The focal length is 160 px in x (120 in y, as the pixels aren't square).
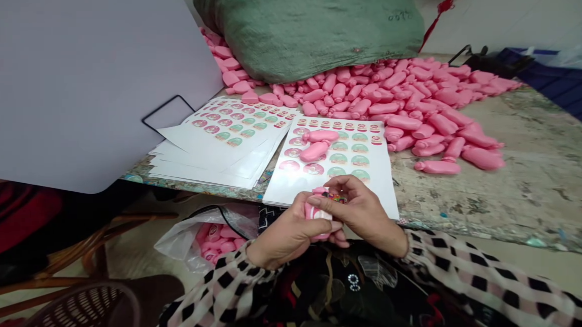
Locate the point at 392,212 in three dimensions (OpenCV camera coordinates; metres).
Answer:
(0.182, 0.117, 0.271)

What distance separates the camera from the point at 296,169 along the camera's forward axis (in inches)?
13.52

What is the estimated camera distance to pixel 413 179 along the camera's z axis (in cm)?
33.5

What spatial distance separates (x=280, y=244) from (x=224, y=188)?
21.7 centimetres

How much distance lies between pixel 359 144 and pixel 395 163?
0.105m

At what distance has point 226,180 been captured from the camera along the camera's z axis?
0.365 metres

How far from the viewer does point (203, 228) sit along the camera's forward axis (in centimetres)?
54.9

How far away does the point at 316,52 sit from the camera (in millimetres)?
449

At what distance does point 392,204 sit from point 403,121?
26.4 cm

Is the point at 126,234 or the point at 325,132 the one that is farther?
the point at 126,234

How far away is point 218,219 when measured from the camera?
0.415 metres

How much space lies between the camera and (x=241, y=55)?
53.8cm

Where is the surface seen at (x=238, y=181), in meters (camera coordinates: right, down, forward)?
(-0.113, 0.052, 0.362)

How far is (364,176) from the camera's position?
32.1 centimetres

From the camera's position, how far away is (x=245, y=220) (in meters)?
0.422

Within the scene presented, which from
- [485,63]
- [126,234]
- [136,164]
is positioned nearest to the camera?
[136,164]

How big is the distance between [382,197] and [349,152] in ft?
0.471

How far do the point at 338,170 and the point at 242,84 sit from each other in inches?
21.60

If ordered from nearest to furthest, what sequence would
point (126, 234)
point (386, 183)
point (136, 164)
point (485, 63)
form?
1. point (386, 183)
2. point (136, 164)
3. point (485, 63)
4. point (126, 234)

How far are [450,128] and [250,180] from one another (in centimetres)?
48.4

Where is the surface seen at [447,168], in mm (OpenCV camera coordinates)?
(347, 15, 319)

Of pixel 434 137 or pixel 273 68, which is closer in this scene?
pixel 434 137

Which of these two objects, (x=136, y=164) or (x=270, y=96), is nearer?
(x=136, y=164)
